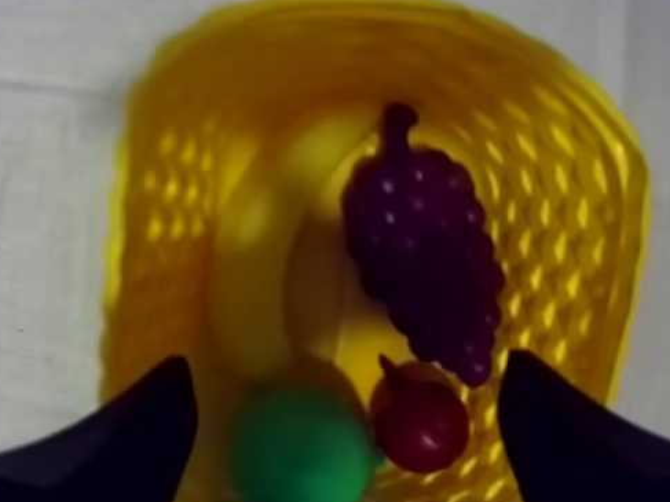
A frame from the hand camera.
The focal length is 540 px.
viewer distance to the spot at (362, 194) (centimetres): 22.1
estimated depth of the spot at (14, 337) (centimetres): 23.5
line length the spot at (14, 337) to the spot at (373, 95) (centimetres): 20.9
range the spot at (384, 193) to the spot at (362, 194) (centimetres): 1.0
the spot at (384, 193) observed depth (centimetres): 21.6
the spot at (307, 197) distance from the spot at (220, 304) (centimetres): 5.8
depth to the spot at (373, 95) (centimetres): 20.8
